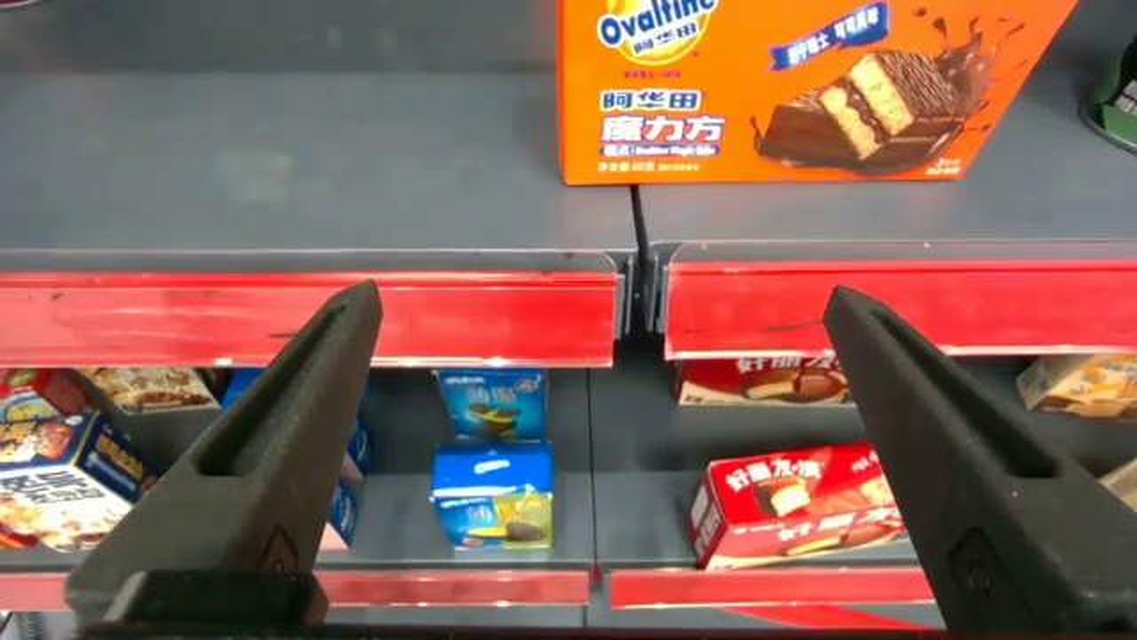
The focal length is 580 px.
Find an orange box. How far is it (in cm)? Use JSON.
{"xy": [802, 80], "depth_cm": 22.0}
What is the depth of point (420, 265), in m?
0.234
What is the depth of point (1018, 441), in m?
0.081
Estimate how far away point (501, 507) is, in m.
0.491
